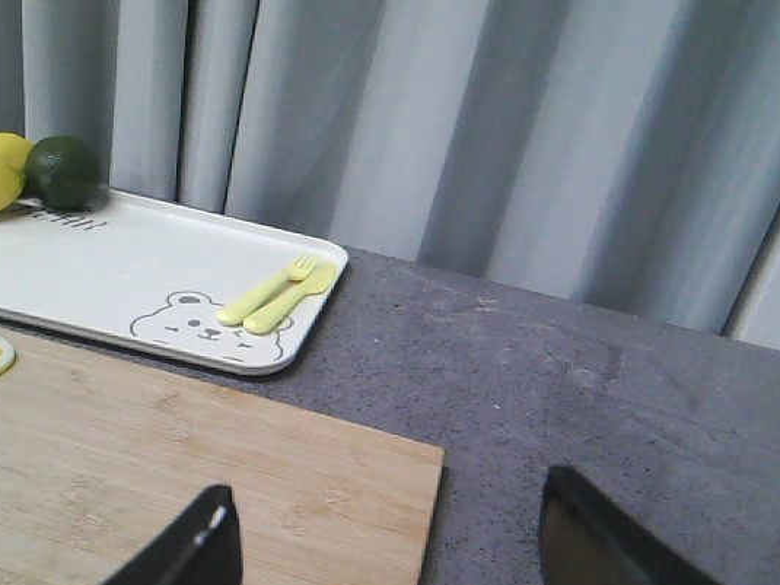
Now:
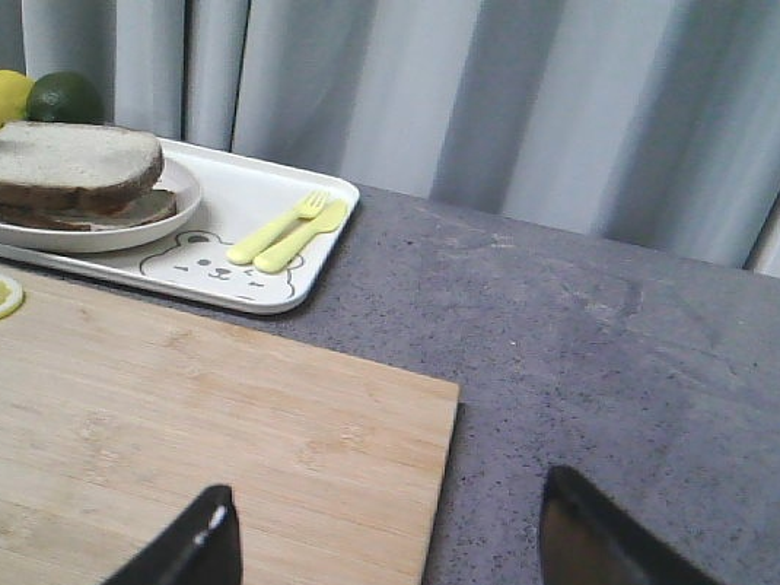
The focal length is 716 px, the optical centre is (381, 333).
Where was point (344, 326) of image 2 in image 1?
[331, 388]
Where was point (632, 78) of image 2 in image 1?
[610, 152]
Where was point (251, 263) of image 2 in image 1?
[240, 324]
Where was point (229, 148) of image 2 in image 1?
[222, 210]
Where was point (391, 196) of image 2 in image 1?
[379, 259]
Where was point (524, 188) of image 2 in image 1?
[508, 253]
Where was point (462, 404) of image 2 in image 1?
[447, 468]
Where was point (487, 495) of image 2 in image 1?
[470, 561]
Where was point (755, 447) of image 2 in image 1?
[734, 514]
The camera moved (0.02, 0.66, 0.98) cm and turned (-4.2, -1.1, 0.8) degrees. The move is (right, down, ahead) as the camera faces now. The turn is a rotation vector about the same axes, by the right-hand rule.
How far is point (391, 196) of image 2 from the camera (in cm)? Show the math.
Match in image 1: (379, 259)
Lens distortion: small
Without the rotation = (379, 259) rotated by (4.2, 1.1, -0.8) degrees = (391, 205)
Shift in y = 205 − 196 = 9 px, too small to triangulate
Depth by eye ≈ 73.4 cm
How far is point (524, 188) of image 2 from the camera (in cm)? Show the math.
Match in image 1: (508, 253)
Lens distortion: small
Without the rotation = (508, 253) rotated by (4.2, 1.1, -0.8) degrees = (522, 197)
Shift in y = 197 − 188 = 9 px, too small to triangulate
Depth by eye ≈ 76.9 cm
